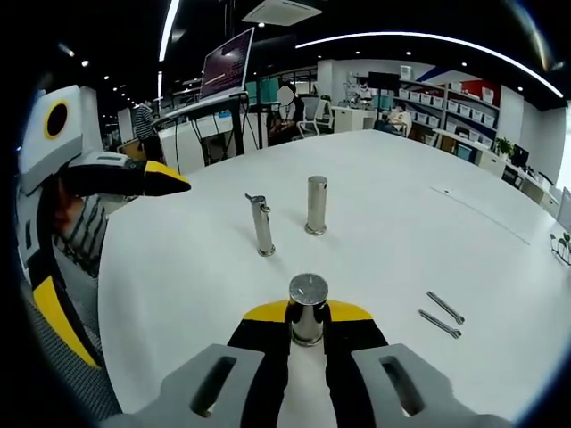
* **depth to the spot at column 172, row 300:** 138 mm
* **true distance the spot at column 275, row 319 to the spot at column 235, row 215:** 190 mm
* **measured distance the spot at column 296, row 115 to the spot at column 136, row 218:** 2232 mm
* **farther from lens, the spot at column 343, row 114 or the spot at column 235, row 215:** The spot at column 343, row 114
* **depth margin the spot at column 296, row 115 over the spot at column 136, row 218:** 1823 mm
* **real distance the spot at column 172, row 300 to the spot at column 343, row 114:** 3505 mm
